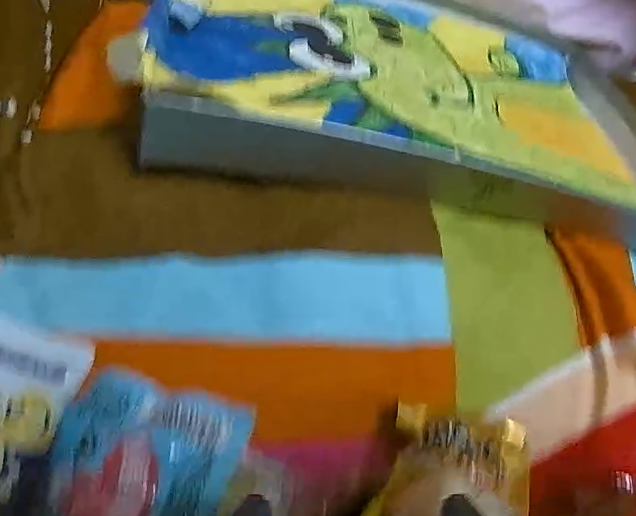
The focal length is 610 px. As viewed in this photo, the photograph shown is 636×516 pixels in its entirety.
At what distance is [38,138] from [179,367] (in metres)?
0.141

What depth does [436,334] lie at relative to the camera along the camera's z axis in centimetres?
25.6

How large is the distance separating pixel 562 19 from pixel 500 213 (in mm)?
285

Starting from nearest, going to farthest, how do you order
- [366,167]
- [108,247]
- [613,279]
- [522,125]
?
[108,247] → [366,167] → [613,279] → [522,125]

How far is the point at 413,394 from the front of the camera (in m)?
0.240

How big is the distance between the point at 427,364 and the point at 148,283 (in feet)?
0.393

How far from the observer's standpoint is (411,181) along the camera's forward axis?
0.279m

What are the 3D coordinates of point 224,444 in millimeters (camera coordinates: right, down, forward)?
(-29, 56, 177)

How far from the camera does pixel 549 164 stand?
0.366 meters

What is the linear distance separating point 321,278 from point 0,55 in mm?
173

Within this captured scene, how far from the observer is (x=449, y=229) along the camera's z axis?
28.9 centimetres

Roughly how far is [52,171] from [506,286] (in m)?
0.220

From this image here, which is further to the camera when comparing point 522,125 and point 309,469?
point 522,125

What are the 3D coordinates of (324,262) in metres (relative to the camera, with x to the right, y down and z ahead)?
(0.003, 0.002, 0.260)

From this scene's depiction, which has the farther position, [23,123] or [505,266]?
[505,266]

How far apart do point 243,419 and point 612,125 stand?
1.300 feet

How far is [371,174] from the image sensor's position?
275mm

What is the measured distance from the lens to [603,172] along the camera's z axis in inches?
15.45

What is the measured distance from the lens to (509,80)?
447 millimetres

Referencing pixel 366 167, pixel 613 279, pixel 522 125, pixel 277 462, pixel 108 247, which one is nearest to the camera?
pixel 277 462

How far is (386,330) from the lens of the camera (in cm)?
24.9

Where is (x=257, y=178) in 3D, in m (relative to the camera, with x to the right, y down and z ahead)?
(-0.028, -0.037, 0.280)

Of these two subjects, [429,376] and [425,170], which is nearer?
[429,376]
